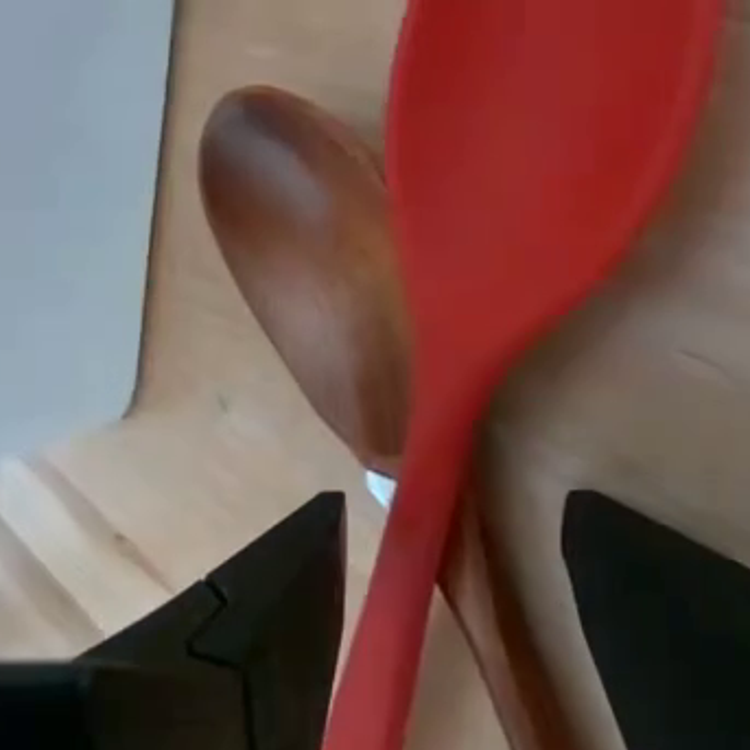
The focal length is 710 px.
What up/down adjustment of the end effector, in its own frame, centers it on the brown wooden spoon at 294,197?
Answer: Up: 4.7 centimeters
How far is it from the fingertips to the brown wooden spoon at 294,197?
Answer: About 5.4 centimeters
